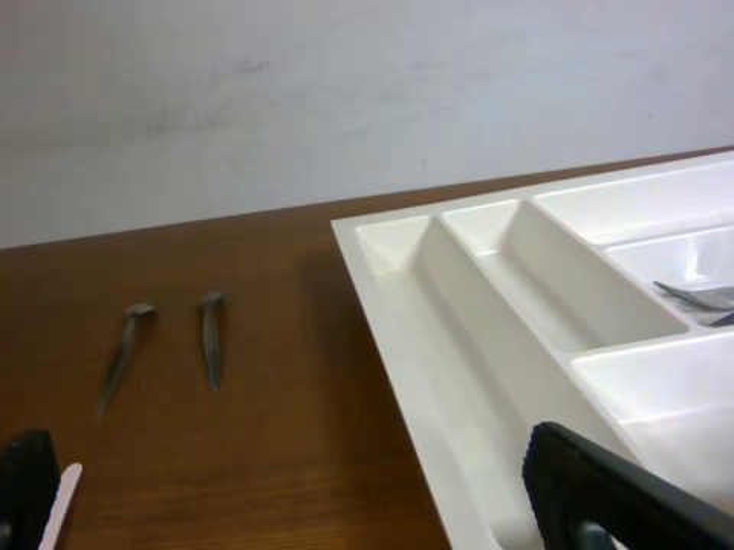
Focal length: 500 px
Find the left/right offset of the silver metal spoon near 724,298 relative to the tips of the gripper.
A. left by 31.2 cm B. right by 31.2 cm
B
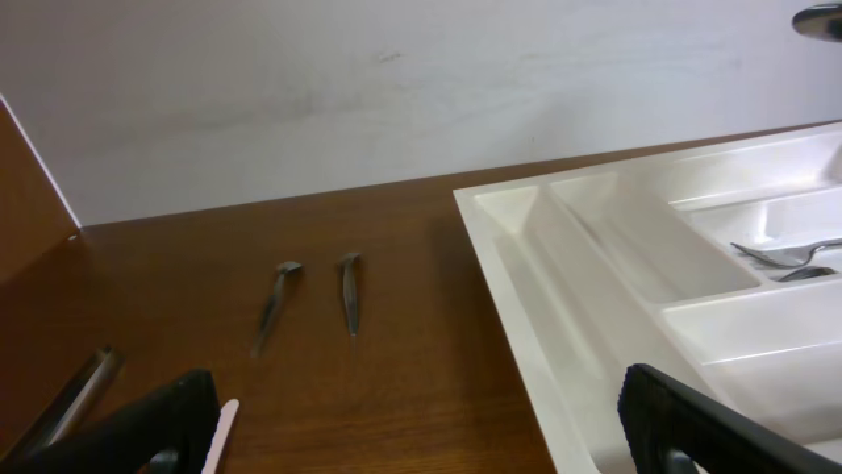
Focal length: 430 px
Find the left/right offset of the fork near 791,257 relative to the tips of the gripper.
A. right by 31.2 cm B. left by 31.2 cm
A
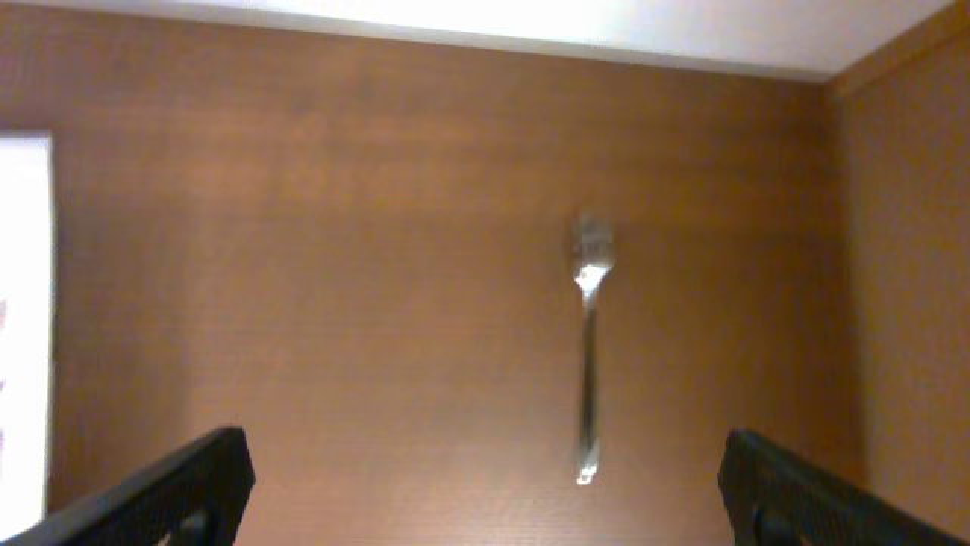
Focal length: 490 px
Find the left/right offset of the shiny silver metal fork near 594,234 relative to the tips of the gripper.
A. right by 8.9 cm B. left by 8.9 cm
A
